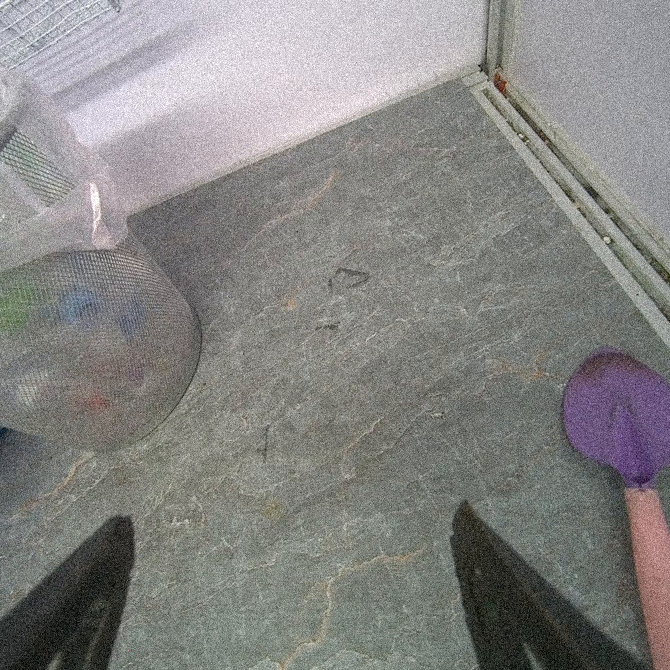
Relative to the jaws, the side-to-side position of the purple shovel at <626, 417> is 0.239 m to the right.
